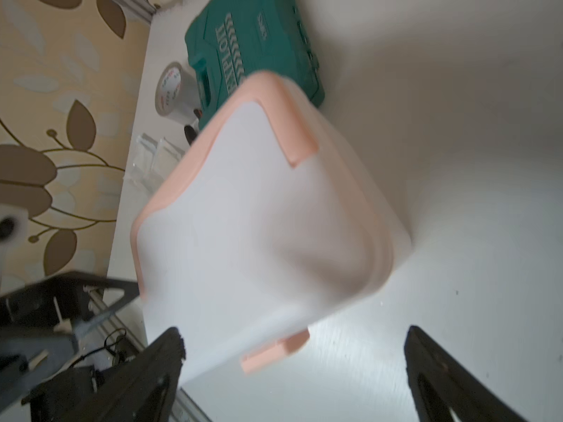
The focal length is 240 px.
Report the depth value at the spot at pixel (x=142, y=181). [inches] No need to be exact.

21 in

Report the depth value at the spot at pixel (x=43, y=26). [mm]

521 mm

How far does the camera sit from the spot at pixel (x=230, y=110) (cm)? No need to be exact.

15 cm

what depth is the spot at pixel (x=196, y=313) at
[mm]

172 mm

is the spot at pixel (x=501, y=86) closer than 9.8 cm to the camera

no

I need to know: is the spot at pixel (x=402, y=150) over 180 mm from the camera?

yes

